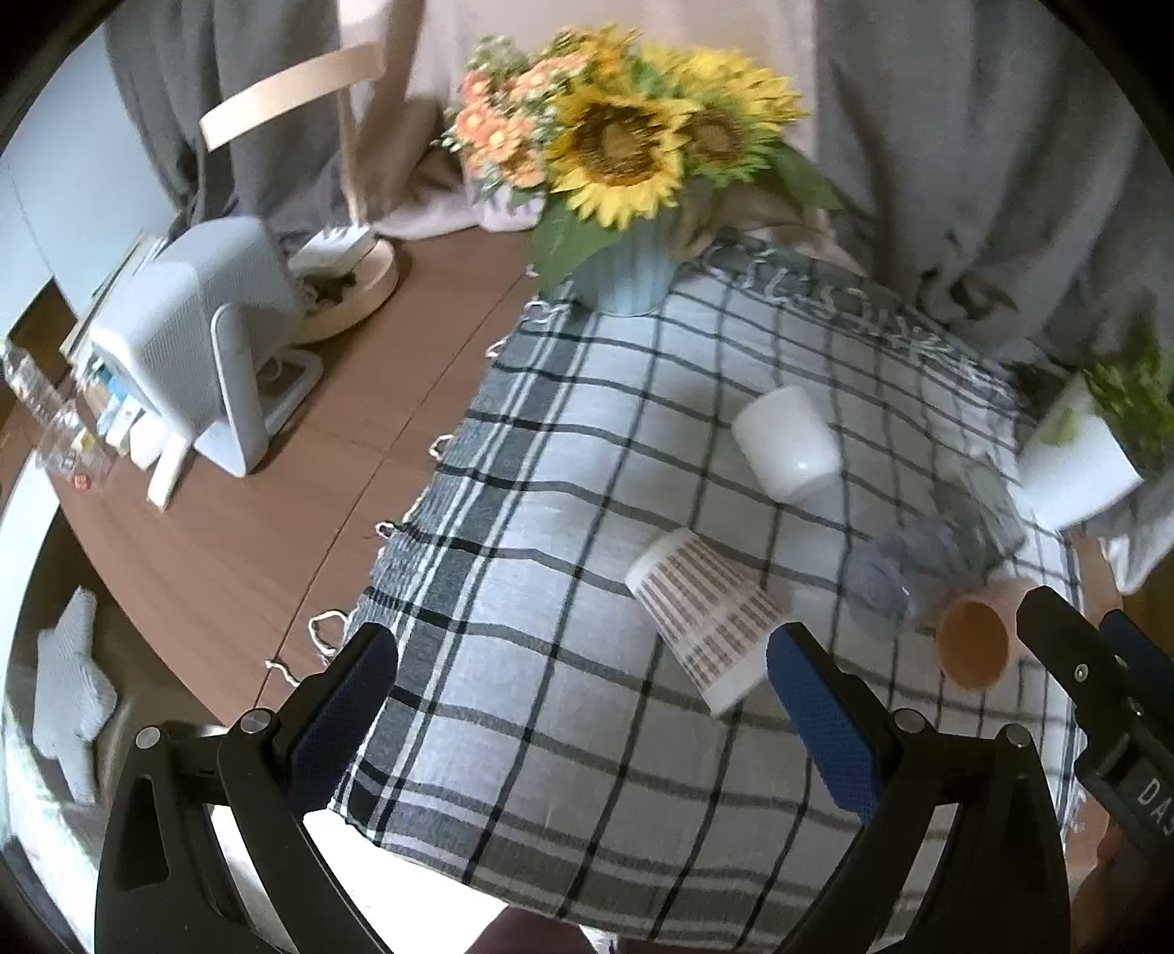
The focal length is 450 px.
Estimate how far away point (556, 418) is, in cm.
34.3
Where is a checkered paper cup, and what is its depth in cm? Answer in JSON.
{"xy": [715, 617], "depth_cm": 21.4}
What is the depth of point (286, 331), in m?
0.297
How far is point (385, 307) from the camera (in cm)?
42.7
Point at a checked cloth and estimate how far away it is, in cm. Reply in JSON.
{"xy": [544, 756], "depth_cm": 22.9}
